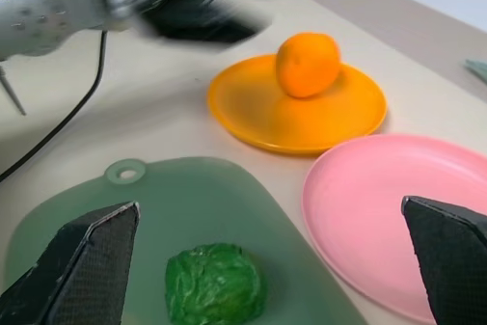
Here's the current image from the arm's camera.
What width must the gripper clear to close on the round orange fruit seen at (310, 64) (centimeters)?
I'd estimate 7 cm.
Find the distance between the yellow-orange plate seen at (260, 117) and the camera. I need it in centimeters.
The yellow-orange plate seen at (260, 117) sits about 42 cm away.
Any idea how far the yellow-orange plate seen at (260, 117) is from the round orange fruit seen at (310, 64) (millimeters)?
Straight line: 77 mm.
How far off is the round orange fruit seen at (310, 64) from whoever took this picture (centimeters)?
Depth: 41 cm.
